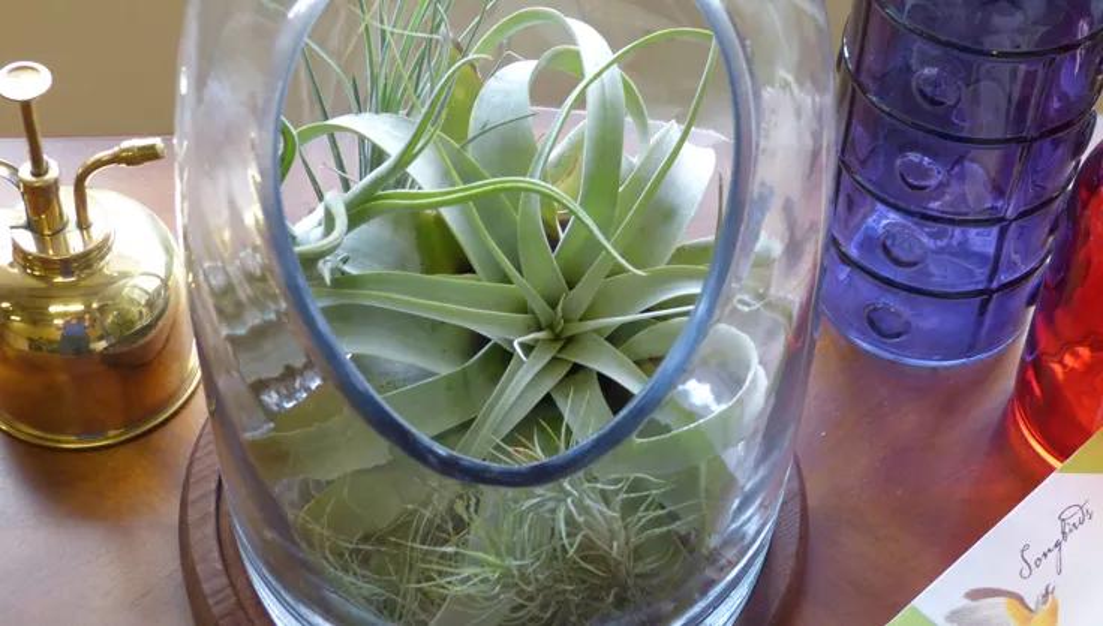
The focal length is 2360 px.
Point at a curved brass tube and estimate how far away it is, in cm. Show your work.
Position in the image: (108, 160)
Opposite edges: (74, 201), (159, 140)
Size in pixels = √((159 − 74)² + (201 − 140)²) = 105 px
True size ≈ 3.8 cm
Distance from the camera = focal length × true size ÷ size in pixels = 2360 × 3.8 ÷ 105 = 85.4 cm
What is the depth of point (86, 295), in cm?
86.0
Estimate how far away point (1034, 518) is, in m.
0.845
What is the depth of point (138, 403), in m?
0.885
